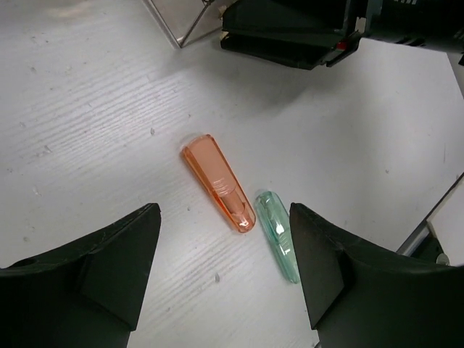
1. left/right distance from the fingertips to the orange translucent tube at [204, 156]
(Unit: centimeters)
left: 1.7 centimeters
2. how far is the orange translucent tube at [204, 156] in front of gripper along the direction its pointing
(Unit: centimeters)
6.7 centimeters
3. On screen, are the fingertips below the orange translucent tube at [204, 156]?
yes
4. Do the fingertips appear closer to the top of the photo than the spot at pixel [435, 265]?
yes
